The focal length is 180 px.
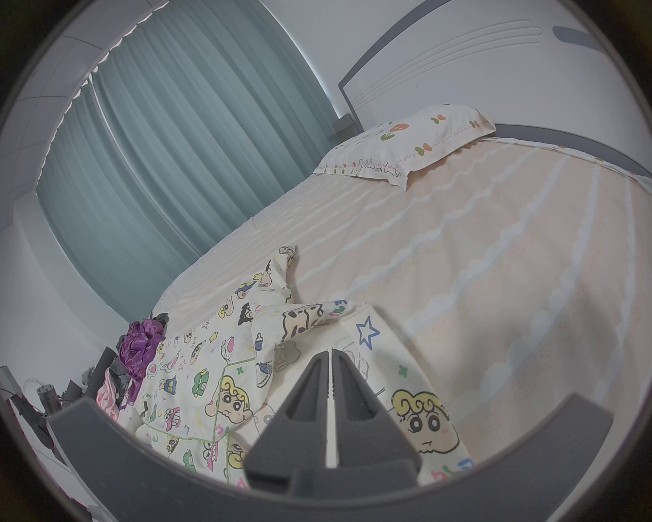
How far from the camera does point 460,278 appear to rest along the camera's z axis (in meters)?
0.136

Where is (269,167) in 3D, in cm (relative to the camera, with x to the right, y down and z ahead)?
(-44.8, -73.5, 124.5)

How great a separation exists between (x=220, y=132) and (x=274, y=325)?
1.529 m

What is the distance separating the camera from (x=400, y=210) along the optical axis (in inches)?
10.51

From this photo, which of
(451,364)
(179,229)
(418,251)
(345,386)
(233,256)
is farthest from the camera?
(179,229)

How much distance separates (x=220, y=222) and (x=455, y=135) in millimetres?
1567

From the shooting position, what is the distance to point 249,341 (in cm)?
19.9

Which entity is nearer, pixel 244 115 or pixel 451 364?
pixel 451 364

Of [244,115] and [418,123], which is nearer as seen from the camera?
[418,123]

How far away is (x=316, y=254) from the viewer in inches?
11.92

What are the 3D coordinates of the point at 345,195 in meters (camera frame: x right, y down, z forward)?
(0.051, -0.175, 0.448)

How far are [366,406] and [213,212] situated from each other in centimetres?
160.2

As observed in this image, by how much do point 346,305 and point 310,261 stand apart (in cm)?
15.7

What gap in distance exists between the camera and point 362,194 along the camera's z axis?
1.289 ft

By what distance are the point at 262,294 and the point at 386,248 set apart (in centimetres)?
17.0

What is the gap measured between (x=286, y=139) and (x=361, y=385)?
5.123 feet

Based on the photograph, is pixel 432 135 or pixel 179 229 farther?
pixel 179 229

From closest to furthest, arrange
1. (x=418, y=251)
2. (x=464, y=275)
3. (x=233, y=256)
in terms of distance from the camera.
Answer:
(x=464, y=275) → (x=418, y=251) → (x=233, y=256)

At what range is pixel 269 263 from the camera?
27.7 cm

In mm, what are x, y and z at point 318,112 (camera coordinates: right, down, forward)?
(-60, -1209, 1170)

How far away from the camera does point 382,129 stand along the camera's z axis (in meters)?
0.580

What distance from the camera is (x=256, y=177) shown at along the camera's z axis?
125.1cm

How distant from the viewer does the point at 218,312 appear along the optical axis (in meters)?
0.289
